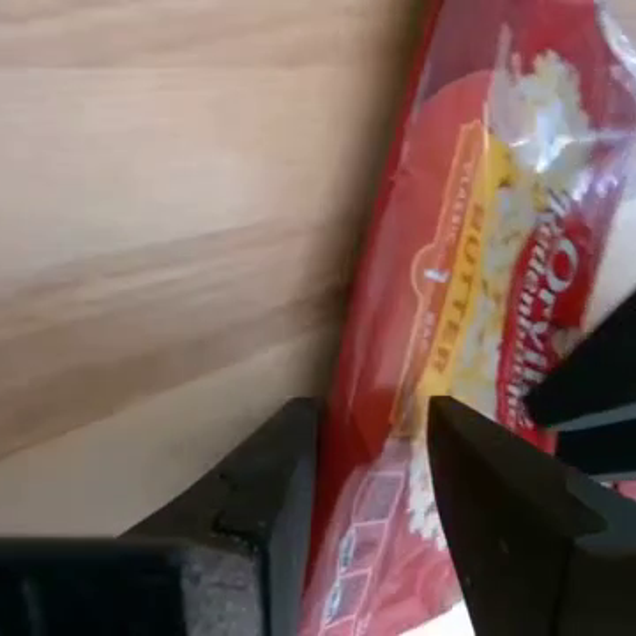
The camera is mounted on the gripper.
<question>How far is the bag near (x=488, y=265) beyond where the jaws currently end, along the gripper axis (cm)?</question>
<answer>approximately 2.0 centimeters</answer>
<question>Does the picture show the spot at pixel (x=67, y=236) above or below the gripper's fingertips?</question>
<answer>above</answer>
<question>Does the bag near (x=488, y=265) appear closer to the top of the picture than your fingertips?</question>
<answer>yes</answer>
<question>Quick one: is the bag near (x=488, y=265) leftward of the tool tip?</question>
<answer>no</answer>
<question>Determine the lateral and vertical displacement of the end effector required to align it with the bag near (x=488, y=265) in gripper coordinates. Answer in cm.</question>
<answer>right: 2.6 centimeters, up: 2.5 centimeters</answer>
